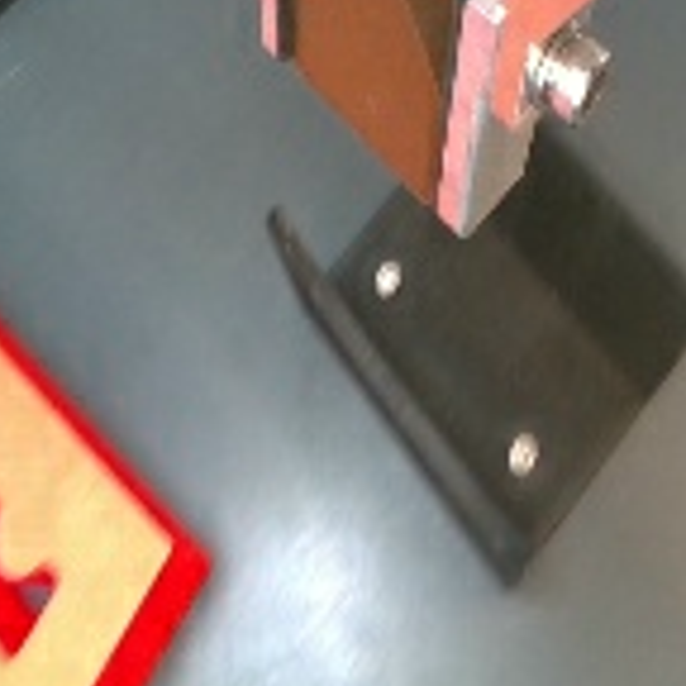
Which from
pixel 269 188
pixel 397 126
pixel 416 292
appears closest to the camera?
pixel 397 126

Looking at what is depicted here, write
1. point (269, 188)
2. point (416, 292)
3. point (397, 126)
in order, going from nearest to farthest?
point (397, 126), point (416, 292), point (269, 188)

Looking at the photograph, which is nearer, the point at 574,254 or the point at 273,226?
the point at 273,226

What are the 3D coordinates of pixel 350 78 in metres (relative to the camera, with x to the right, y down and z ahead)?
(0.001, -0.037, 0.137)

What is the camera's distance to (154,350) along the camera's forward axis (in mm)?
330

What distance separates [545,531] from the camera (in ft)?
0.937

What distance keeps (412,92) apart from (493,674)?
20.5 centimetres

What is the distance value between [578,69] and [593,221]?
192mm

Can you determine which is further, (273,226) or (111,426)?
(111,426)

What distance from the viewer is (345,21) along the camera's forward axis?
0.433 feet

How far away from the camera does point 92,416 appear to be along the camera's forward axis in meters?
0.327

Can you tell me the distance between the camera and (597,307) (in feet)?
0.964

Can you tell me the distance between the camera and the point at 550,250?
30.0 centimetres

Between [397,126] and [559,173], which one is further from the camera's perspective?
[559,173]

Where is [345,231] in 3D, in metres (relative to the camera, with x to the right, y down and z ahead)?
(0.001, -0.038, 0.331)

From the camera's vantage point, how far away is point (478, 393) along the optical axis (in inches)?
11.82

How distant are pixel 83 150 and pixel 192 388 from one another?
0.110 meters

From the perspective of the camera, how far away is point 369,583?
29.8 centimetres

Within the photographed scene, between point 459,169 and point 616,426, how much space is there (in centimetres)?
19.6

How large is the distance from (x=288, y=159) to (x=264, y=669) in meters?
0.164

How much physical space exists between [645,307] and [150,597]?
19.6 centimetres

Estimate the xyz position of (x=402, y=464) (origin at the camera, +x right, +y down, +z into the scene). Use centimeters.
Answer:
(2.4, 3.6, 30.6)

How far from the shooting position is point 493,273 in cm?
31.0
